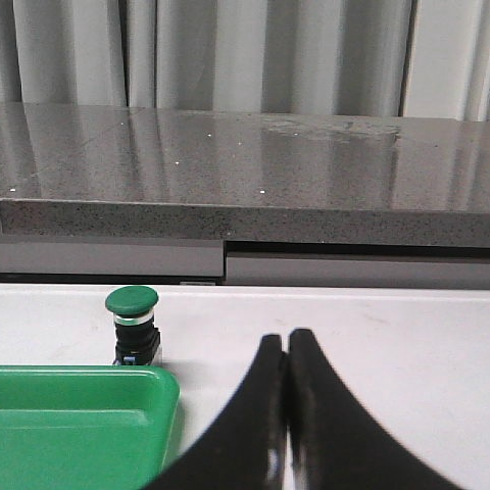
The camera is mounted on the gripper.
Not the length, the width: how wide is the green cap in cm? Answer in JSON.
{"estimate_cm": 3.8}
Estimate depth: the green cap. Measure in cm. Answer in JSON.
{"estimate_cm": 38.3}
